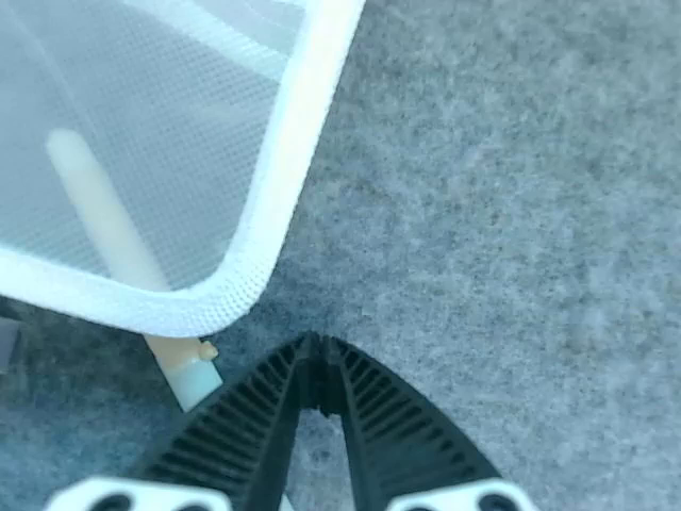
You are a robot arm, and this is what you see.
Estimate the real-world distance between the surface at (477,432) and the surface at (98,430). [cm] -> 10.4cm
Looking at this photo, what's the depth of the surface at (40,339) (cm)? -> 13.7cm
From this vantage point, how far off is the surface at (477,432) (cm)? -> 13.2cm
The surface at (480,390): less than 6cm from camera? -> no
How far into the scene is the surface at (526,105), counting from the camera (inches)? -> 5.8in
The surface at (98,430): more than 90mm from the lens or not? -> yes
